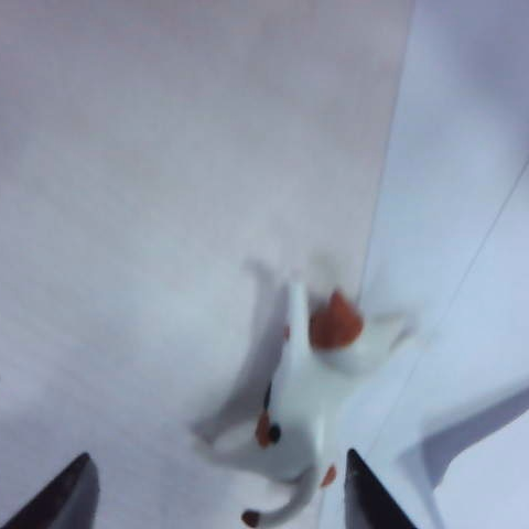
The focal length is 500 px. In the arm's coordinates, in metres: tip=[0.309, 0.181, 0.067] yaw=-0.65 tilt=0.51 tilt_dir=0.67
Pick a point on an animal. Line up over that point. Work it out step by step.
Animal: at (305, 425)
Spot straight below the gripper: (221, 400)
Gap right in the picture ≈ 0.019 m
Gap up in the picture ≈ -0.002 m
Picture right, in the arm's axes = (cos(yaw), sin(yaw)) = (cos(-0.65), sin(-0.65)) = (0.796, -0.605)
Picture up, in the arm's axes = (-sin(yaw), cos(yaw)) = (0.605, 0.796)
Move = gap right * picture right + gap up * picture up = 0.019 * (0.796, -0.605) + (-0.002) * (0.605, 0.796) = (0.014, -0.013) m
New position = tip + move = (0.309, 0.181) + (0.014, -0.013) = (0.323, 0.168) m
Distance to move = sqrt(0.014^2 + (-0.013)^2) = 0.019 m
Lined up before the move (within 0.02 m)? 0.019 < 0.02, so yes
